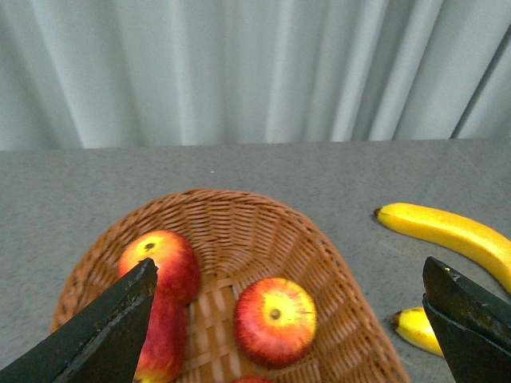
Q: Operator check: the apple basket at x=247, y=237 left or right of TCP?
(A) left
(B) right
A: A
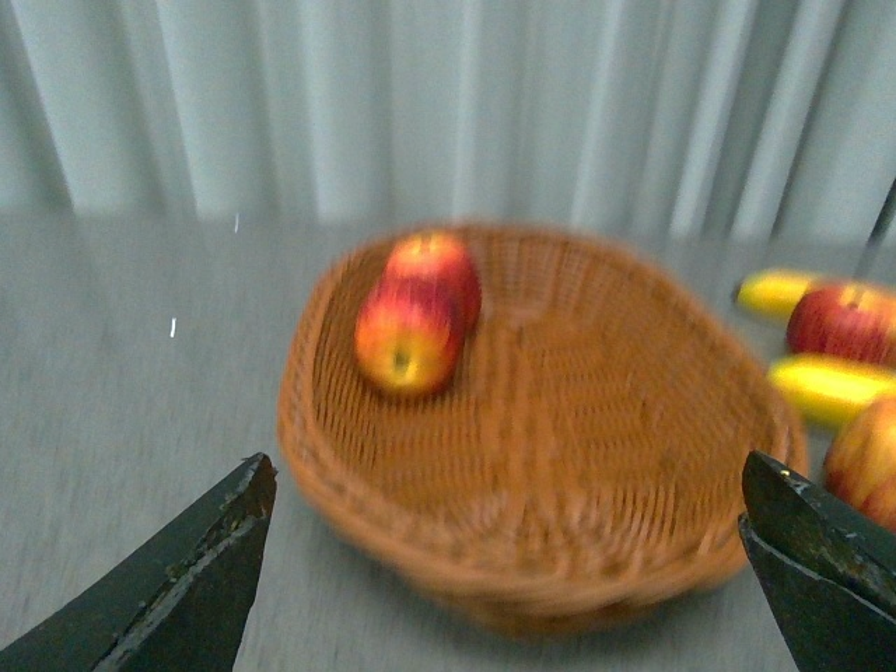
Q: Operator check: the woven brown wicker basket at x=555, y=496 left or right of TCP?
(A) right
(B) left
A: A
